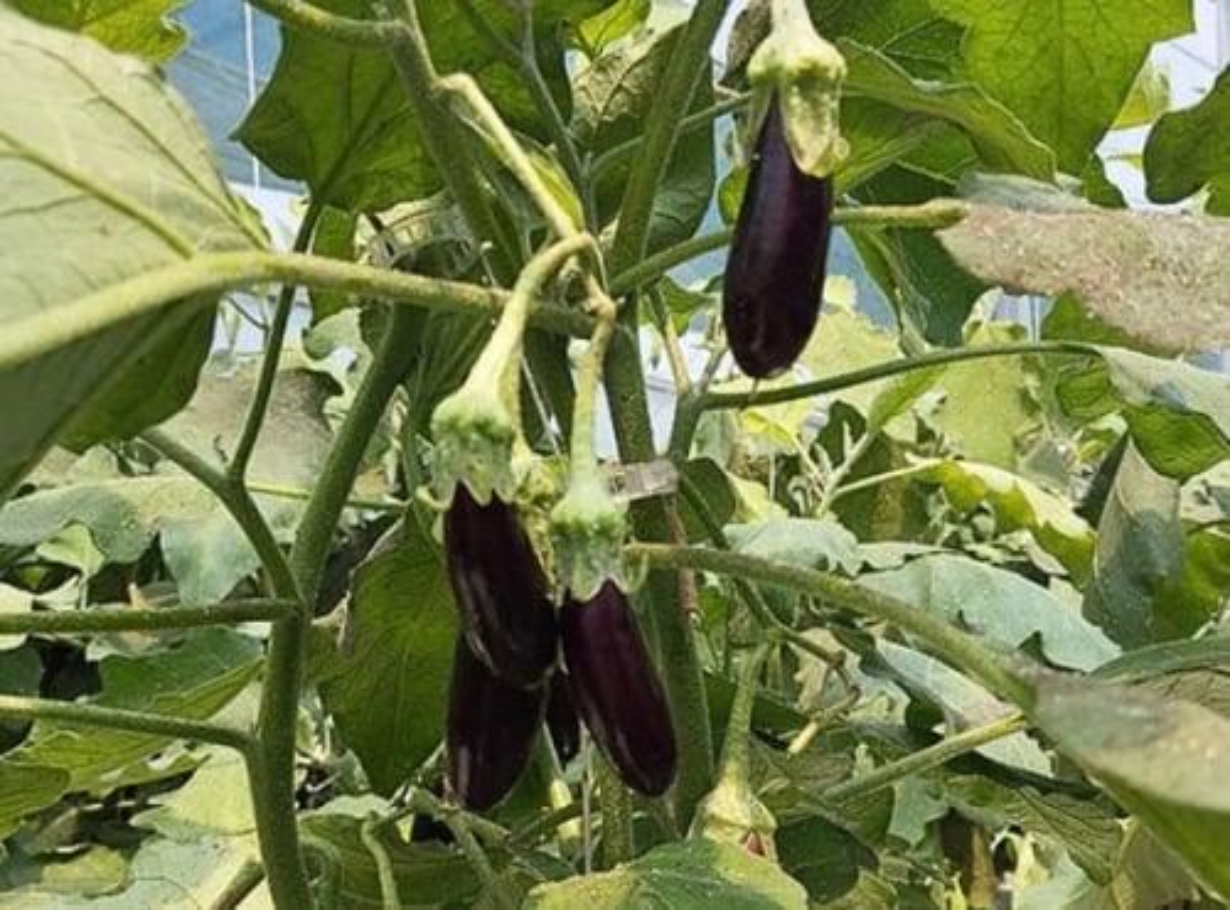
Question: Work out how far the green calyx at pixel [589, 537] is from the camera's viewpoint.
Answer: Around 1.336 meters.

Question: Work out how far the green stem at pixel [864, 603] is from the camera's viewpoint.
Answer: Around 1.396 meters.

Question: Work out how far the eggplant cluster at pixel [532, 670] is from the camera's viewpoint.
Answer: Around 1.367 meters.

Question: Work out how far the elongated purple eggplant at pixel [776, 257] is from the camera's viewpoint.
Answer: Around 1.354 meters.

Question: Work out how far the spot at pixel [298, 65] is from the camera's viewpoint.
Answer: Around 1.715 meters.

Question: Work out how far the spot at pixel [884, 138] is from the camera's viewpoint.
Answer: Around 1.797 meters.

